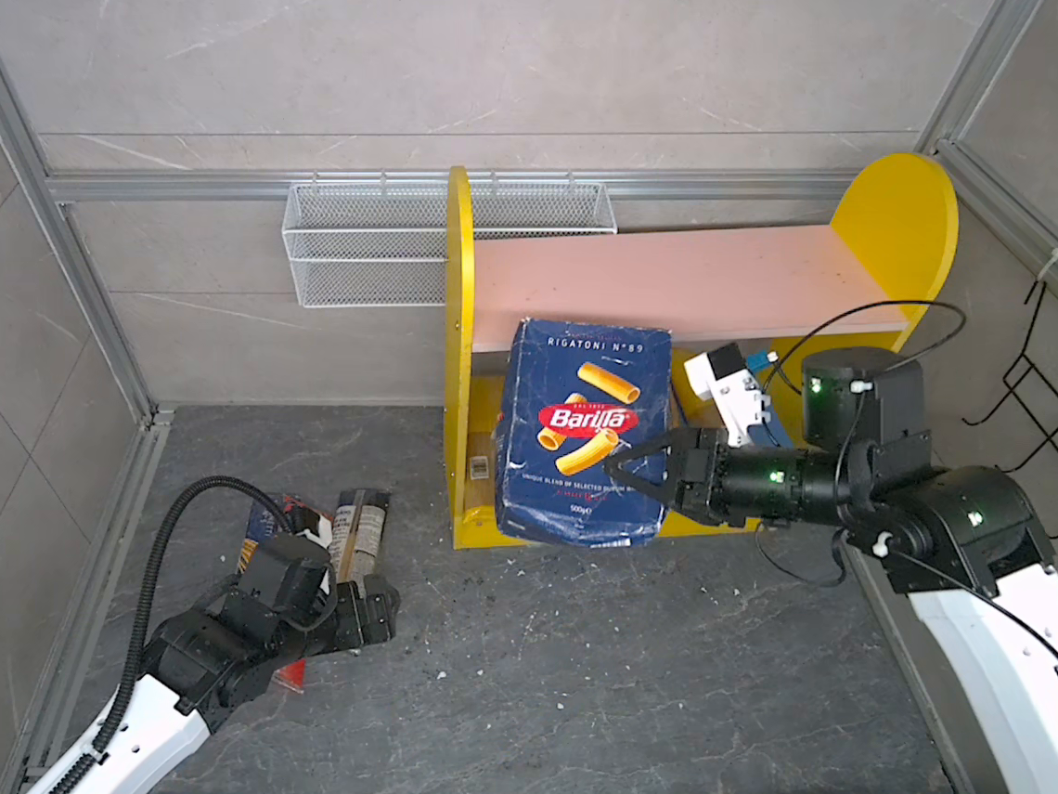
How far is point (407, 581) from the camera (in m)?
1.001
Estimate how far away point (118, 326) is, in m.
1.124
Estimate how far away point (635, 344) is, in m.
0.630
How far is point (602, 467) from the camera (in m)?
0.593
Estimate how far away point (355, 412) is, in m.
1.220
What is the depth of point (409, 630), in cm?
95.3
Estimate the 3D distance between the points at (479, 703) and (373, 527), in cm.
30.4
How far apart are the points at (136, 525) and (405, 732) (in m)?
0.544
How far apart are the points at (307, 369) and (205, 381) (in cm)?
19.8
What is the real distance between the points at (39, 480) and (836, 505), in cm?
97.7
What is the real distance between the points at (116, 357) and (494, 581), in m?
0.730
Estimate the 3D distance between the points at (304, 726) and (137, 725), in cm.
43.4
